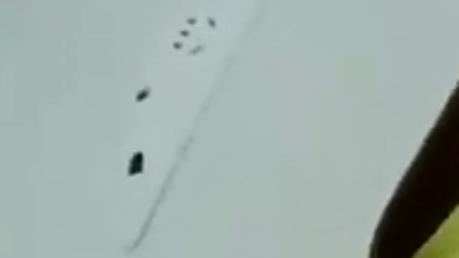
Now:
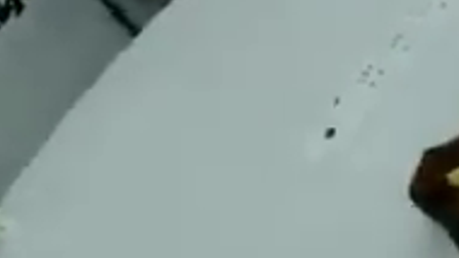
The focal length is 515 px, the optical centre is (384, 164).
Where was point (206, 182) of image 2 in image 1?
[7, 257]
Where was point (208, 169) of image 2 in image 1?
[8, 234]
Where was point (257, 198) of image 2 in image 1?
out of view
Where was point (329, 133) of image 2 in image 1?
[147, 158]
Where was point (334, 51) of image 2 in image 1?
out of view
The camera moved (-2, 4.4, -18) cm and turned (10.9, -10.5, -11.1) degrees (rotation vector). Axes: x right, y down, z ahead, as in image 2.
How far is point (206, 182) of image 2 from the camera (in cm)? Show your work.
Same point in image 1: (7, 257)
Lens distortion: too large to triangulate
Estimated depth ≈ 42.8 cm
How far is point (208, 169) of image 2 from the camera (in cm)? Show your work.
Same point in image 1: (8, 234)
Lens distortion: too large to triangulate
Estimated depth ≈ 43.9 cm
